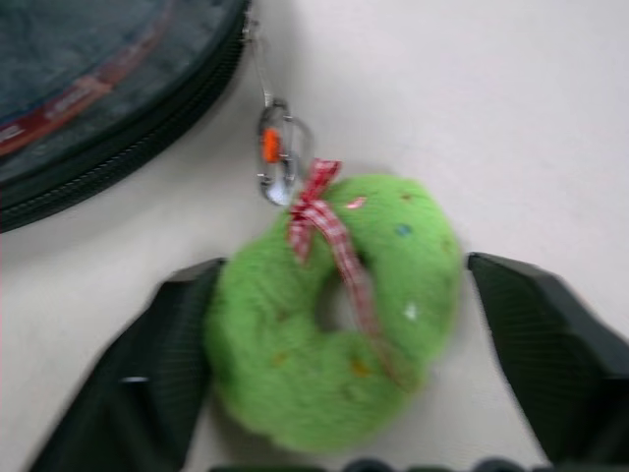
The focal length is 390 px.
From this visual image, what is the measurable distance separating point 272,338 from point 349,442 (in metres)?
0.027

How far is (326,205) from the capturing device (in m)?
0.100

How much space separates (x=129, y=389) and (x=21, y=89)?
0.081 metres

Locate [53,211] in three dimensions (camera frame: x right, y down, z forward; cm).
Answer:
(-6.7, -0.6, 10.1)

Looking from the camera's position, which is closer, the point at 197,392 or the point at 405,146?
the point at 197,392

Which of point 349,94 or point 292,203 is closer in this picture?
point 292,203

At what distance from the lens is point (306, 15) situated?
147 millimetres

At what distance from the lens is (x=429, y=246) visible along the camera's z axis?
0.331 feet

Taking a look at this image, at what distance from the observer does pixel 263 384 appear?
0.262 feet

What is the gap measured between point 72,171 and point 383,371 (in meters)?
0.090

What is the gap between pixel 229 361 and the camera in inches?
3.23

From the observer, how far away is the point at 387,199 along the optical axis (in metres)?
0.103

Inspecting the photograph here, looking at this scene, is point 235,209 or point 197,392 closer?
point 197,392

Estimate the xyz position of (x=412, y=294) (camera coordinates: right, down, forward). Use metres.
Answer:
(0.025, 0.014, 0.096)

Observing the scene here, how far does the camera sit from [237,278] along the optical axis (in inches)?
3.52

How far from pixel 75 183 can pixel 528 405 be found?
11.6 centimetres

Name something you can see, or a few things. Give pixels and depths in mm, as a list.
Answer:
- green charm [333, 306]: 98 mm

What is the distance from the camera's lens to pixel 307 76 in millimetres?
137
